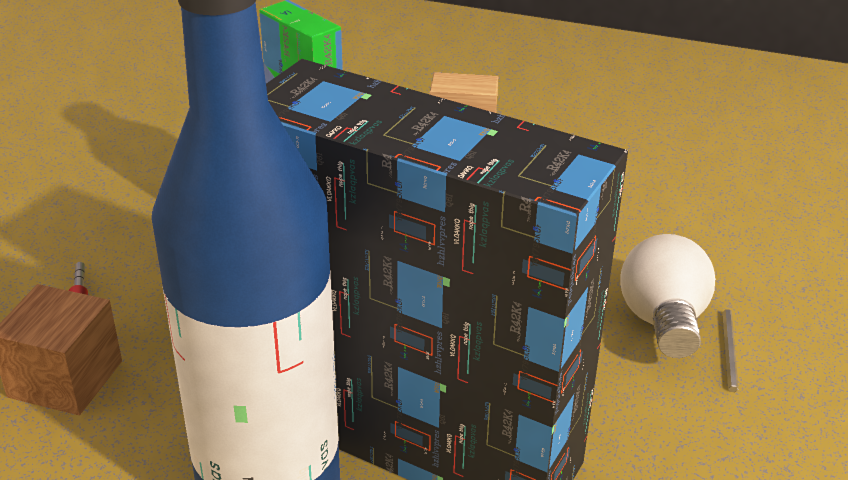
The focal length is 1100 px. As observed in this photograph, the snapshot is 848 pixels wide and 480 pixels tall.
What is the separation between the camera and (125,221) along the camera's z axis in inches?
31.14

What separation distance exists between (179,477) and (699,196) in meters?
0.441

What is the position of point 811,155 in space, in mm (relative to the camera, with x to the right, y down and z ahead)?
(309, -67, 875)

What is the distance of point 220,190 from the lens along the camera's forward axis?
44.3cm

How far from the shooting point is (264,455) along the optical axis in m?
0.519

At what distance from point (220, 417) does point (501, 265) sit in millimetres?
148

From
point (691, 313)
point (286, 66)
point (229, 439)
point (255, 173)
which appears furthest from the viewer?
point (286, 66)

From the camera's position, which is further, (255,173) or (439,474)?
(439,474)

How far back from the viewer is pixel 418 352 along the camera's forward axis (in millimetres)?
539

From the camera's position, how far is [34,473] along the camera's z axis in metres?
0.599

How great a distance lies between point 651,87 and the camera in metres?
0.963

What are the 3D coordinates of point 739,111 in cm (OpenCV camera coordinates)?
(26.8, -10.9, 93.1)

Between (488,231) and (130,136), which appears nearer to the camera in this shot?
(488,231)

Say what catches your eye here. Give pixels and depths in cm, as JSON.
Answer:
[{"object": "cube", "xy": [58, 349], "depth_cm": 60.8}, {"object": "box", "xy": [457, 275], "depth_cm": 49.8}]

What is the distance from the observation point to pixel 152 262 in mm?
752

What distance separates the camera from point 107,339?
65.0 cm

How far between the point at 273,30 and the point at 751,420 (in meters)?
0.470

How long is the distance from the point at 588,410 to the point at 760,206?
310 mm
